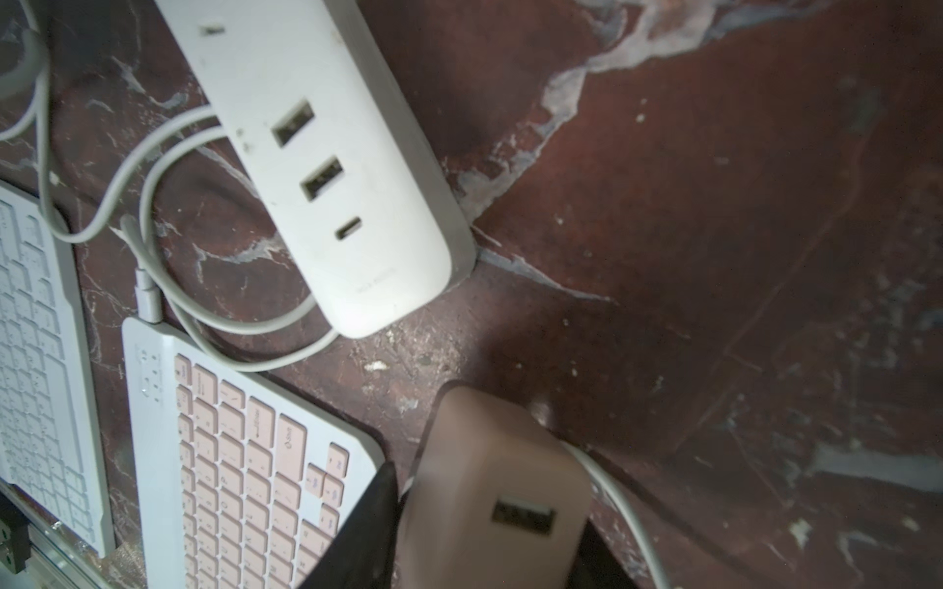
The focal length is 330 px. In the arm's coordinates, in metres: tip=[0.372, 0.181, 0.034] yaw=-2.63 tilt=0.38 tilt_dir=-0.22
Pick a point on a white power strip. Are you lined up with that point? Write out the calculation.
White power strip: pixel (332, 153)
Spot straight below the gripper: (483, 430)
Gap right in the image ≈ -0.031 m
Gap up in the image ≈ 0.083 m
Image right, in the arm's axes = (cos(yaw), sin(yaw)) = (cos(-2.63), sin(-2.63)) = (-0.872, -0.490)
Image up, in the arm's axes = (-sin(yaw), cos(yaw)) = (0.490, -0.872)
Move = gap right × image right + gap up × image up = -0.031 × (-0.872, -0.490) + 0.083 × (0.490, -0.872) = (0.068, -0.057) m
Target = tip + move = (0.372, 0.181) + (0.068, -0.057) = (0.440, 0.124) m
Length of the move = √(0.068² + (-0.057)²) = 0.089 m
Lined up (within 0.02 m)? 0.089 ≥ 0.02, so no
